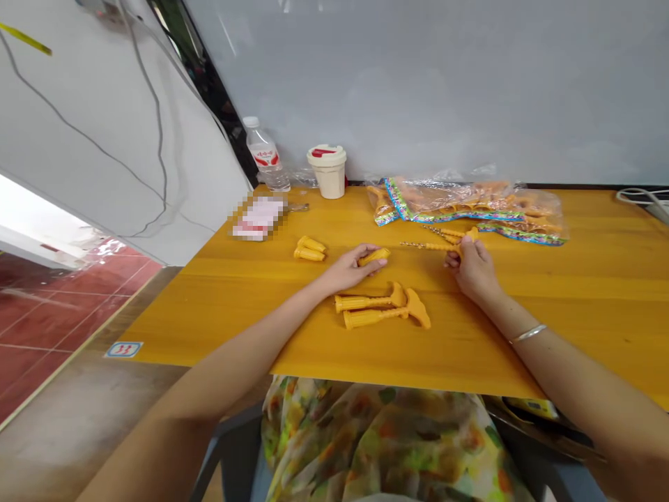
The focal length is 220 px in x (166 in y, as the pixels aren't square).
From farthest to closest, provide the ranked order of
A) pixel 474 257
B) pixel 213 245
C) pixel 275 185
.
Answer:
pixel 275 185, pixel 213 245, pixel 474 257

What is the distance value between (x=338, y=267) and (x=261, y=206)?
33.3cm

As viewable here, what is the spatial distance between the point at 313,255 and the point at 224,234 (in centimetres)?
22.9

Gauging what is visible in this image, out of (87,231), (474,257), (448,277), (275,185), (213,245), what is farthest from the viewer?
(87,231)

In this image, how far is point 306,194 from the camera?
0.62 meters

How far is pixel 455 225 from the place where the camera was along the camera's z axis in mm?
461

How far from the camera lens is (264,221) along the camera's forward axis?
0.54 m

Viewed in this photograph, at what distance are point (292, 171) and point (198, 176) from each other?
0.29 metres

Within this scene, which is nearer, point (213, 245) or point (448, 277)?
point (448, 277)

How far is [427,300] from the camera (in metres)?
0.35

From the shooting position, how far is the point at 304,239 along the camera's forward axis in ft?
1.46

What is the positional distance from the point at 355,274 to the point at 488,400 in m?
0.82

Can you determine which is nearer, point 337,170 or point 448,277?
point 448,277

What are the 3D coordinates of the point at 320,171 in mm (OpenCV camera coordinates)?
(-29, -241, 505)

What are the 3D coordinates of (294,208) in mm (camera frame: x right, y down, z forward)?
(-101, -147, 579)

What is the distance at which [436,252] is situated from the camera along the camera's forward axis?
43.0cm

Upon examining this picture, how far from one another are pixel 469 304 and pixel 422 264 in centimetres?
11.8

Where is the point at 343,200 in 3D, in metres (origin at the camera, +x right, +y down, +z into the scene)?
(0.026, -0.181, 0.595)

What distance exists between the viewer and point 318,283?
0.32m

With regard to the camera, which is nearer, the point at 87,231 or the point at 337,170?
the point at 337,170

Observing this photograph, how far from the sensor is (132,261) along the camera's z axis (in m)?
1.77

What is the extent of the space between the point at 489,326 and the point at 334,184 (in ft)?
1.61

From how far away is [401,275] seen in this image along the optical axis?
15.57 inches
